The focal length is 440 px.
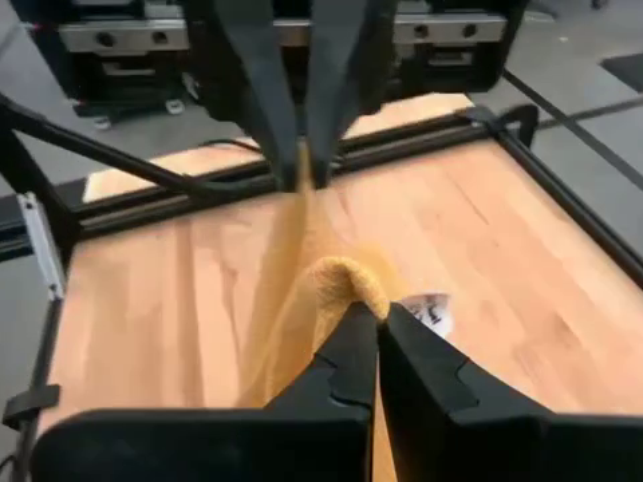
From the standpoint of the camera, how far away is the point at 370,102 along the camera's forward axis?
16.7 cm

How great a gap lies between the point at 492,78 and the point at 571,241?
1.538ft

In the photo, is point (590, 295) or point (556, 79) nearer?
point (590, 295)

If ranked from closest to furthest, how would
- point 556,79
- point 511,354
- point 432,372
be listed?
point 432,372, point 511,354, point 556,79

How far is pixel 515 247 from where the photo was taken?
0.58 metres

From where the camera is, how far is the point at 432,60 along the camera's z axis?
0.18 m

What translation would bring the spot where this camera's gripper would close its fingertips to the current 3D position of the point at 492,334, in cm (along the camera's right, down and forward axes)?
(18.4, 8.9, 38.6)

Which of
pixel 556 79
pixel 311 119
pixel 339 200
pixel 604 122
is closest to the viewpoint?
pixel 311 119

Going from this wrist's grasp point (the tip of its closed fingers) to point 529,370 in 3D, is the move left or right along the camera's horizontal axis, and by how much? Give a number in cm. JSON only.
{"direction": "right", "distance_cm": 21.1}

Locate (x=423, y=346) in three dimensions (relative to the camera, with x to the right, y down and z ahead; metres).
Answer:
(0.019, 0.019, 0.078)

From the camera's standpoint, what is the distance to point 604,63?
8.241ft

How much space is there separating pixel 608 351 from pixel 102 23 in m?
0.54

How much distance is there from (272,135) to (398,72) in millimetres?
91

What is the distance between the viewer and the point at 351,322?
9.0cm

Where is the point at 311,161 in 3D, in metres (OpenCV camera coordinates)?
(-0.003, -0.022, 0.119)

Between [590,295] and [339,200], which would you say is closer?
[590,295]

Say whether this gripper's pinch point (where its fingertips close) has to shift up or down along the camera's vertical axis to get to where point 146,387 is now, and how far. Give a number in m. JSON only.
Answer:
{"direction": "down", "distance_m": 0.150}

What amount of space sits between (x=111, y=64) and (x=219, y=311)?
1.400ft

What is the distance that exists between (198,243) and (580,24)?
10.963 ft

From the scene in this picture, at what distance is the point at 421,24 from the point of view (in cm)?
16.5

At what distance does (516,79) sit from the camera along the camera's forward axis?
8.174ft

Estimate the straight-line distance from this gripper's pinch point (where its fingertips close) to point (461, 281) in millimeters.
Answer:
474

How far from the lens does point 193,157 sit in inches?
31.76

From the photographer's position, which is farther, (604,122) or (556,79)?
(556,79)

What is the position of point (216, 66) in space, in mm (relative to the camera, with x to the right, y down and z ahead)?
(-36, -61, 152)

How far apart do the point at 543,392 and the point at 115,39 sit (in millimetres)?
476

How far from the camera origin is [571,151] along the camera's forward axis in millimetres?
1984
